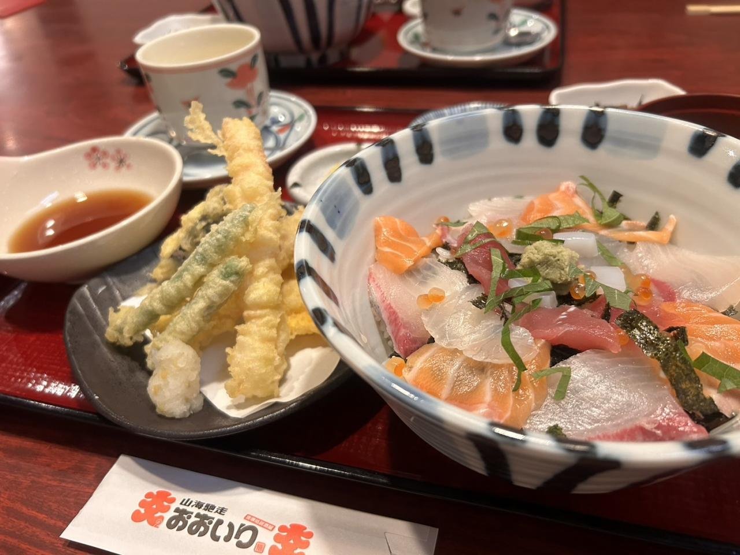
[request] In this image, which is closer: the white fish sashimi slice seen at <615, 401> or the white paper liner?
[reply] The white fish sashimi slice.
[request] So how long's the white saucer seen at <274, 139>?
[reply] About 14 cm.
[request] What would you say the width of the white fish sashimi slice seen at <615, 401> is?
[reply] About 3 cm.
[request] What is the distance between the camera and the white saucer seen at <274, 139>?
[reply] About 51 cm.
